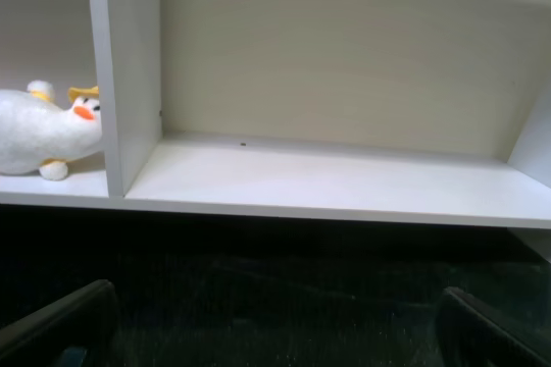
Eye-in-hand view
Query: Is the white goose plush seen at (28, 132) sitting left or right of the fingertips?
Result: left
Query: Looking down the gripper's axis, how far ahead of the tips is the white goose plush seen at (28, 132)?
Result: 0.18 metres
